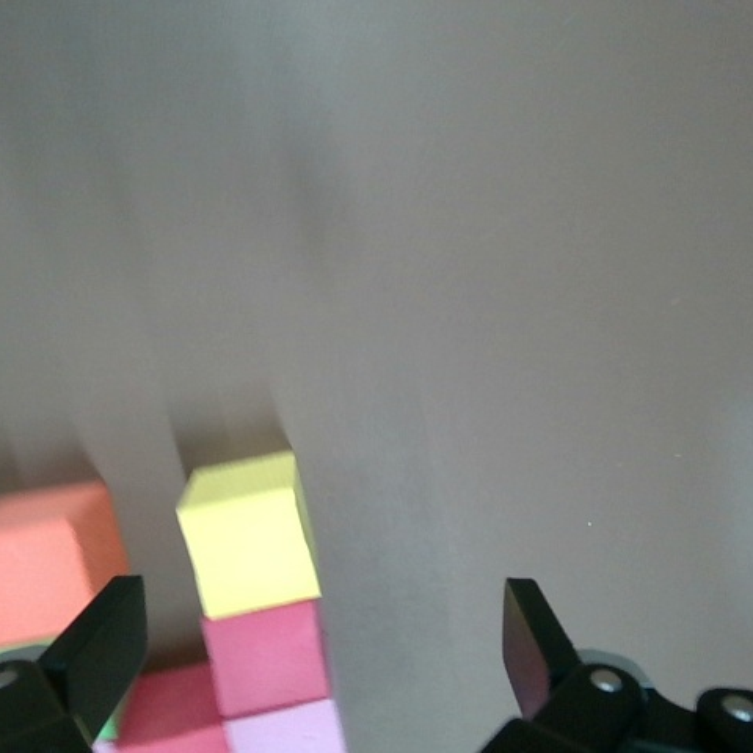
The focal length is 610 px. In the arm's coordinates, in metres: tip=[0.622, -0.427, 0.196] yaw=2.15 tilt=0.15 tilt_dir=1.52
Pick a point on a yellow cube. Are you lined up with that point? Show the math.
Yellow cube: at (240, 510)
Going straight down, the gripper lands at: (305, 429)
Offset right in the image ~ -0.034 m
Offset up in the image ~ -0.022 m
Image right, in the arm's axes = (cos(yaw), sin(yaw)) = (cos(2.15), sin(2.15)) = (-0.547, 0.837)
Image up, in the arm's axes = (-sin(yaw), cos(yaw)) = (-0.837, -0.547)
Move = offset right * image right + offset up * image up = -0.034 * (-0.547, 0.837) + (-0.022) * (-0.837, -0.547) = (0.037, -0.016) m
Target = tip + move = (0.622, -0.427) + (0.037, -0.016) = (0.659, -0.443) m
Distance to move = sqrt(0.037**2 + (-0.016)**2) = 0.040 m
Lined up (within 0.02 m)? 0.040 >= 0.02, so no
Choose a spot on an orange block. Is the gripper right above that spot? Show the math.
Orange block: at (38, 552)
Going straight down, the gripper lands at: (305, 429)
Offset right in the image ~ -0.136 m
Offset up in the image ~ -0.043 m
Image right, in the arm's axes = (cos(yaw), sin(yaw)) = (cos(2.15), sin(2.15)) = (-0.547, 0.837)
Image up, in the arm's axes = (-sin(yaw), cos(yaw)) = (-0.837, -0.547)
Move = offset right * image right + offset up * image up = -0.136 * (-0.547, 0.837) + (-0.043) * (-0.837, -0.547) = (0.110, -0.090) m
Target = tip + move = (0.622, -0.427) + (0.110, -0.090) = (0.732, -0.517) m
Distance to move = sqrt(0.110**2 + (-0.090)**2) = 0.142 m
Lined up (within 0.02 m)? 0.142 >= 0.02, so no
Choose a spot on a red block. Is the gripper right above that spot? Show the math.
Red block: at (269, 662)
Going straight down, the gripper lands at: (305, 429)
Offset right in the image ~ -0.024 m
Offset up in the image ~ -0.105 m
Image right, in the arm's axes = (cos(yaw), sin(yaw)) = (cos(2.15), sin(2.15)) = (-0.547, 0.837)
Image up, in the arm's axes = (-sin(yaw), cos(yaw)) = (-0.837, -0.547)
Move = offset right * image right + offset up * image up = -0.024 * (-0.547, 0.837) + (-0.105) * (-0.837, -0.547) = (0.101, 0.037) m
Target = tip + move = (0.622, -0.427) + (0.101, 0.037) = (0.723, -0.390) m
Distance to move = sqrt(0.101**2 + 0.037**2) = 0.108 m
Lined up (within 0.02 m)? 0.108 >= 0.02, so no
